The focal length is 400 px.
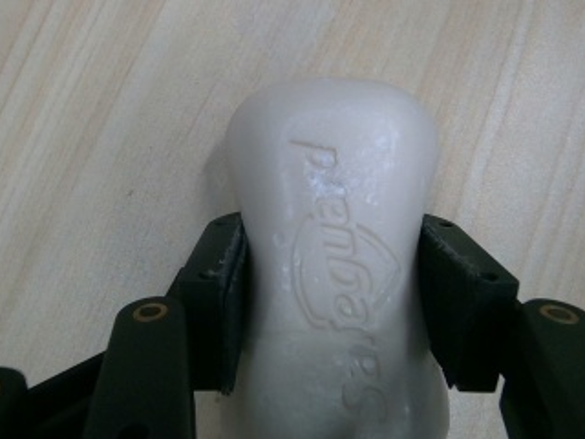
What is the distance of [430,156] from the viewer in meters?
0.080

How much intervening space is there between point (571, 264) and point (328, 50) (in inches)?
3.72

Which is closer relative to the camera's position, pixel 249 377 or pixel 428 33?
pixel 249 377

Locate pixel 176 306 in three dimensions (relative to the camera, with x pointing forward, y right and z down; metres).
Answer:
(0.067, -0.020, 0.015)

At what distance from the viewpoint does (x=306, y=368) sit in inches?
2.67

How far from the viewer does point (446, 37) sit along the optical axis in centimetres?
12.1

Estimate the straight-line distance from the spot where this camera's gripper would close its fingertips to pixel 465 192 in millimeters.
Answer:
43

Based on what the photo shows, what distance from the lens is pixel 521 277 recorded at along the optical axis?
11.2cm

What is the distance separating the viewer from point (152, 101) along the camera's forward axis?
0.119 meters

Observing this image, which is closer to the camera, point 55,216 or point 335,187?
point 335,187

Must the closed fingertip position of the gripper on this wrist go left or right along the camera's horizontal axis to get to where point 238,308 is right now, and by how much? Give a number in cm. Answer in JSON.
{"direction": "left", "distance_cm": 2.0}

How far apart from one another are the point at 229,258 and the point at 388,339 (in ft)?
0.105

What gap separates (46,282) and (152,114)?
0.187ft

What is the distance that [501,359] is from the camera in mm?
69

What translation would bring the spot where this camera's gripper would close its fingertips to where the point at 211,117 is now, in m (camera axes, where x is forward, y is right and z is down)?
(0.005, -0.034, -0.038)

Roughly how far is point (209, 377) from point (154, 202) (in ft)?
0.199

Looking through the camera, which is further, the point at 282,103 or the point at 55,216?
the point at 55,216

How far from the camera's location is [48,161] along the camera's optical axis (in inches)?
4.59

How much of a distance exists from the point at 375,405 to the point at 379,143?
0.152 ft

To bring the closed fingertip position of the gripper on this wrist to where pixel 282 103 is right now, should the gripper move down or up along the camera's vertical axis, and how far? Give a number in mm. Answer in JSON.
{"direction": "up", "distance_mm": 30}

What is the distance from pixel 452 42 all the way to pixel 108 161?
11.0 cm

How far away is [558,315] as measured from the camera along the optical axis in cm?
6.5

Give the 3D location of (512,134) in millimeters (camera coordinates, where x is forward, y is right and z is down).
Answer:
(117, 65, -25)

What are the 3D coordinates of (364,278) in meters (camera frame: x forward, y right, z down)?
(0.070, 0.013, 0.011)

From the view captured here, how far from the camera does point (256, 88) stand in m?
0.119
